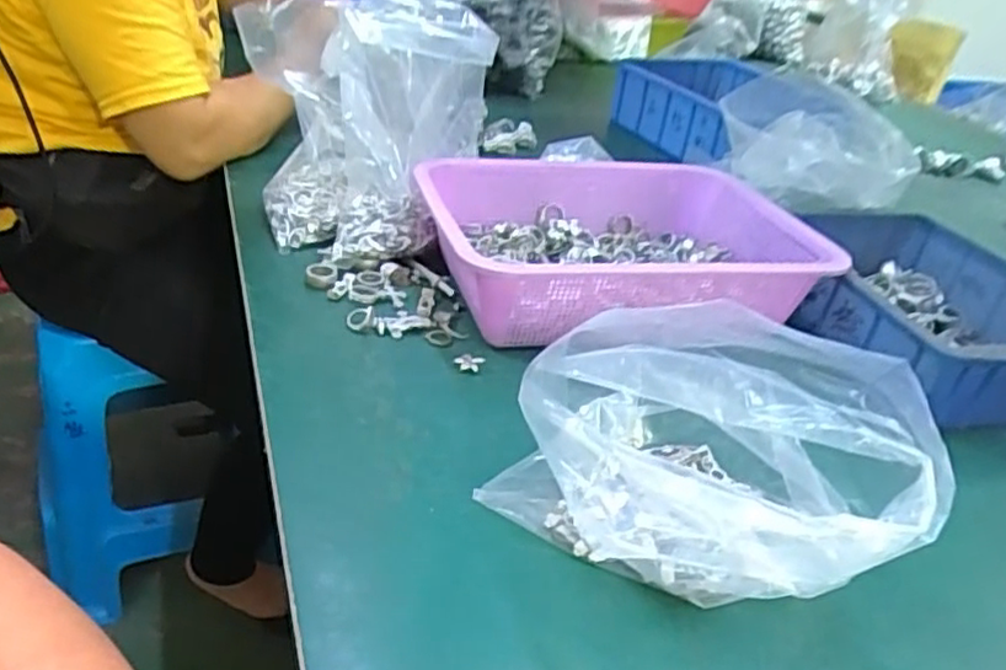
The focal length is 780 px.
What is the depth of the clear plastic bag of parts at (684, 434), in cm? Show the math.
Edges: (519, 388), (943, 529)
Actual span ≈ 22.6 cm
Apparent span = √((943 − 519)² + (529 − 388)²) = 447 px
Depth = focal length × actual span / apparent span = 780 × 22.6 / 447 = 39.4 cm
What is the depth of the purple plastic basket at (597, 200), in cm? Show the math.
Edges: (443, 252), (849, 254)
Actual span ≈ 33.9 cm
Apparent span = √((849 − 443)² + (254 − 252)²) = 406 px
Depth = focal length × actual span / apparent span = 780 × 33.9 / 406 = 65.1 cm
